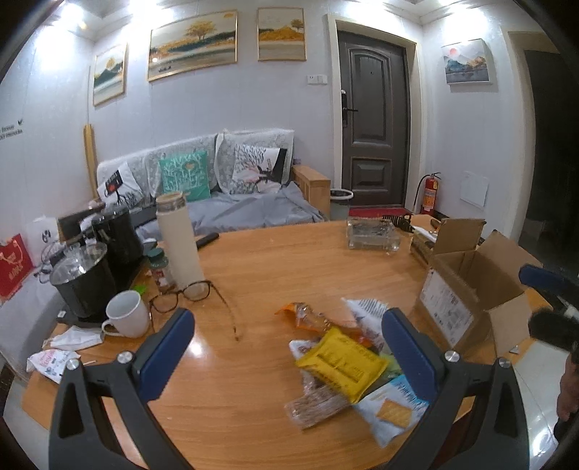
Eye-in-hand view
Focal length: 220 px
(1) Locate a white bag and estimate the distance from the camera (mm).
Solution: (366,313), 291 millimetres
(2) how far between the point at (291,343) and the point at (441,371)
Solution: 269 millimetres or so.
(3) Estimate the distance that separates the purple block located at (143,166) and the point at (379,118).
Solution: I can't find the purple block in this picture.
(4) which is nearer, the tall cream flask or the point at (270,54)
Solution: Going with the tall cream flask.
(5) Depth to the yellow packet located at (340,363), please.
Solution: 250 millimetres from the camera.
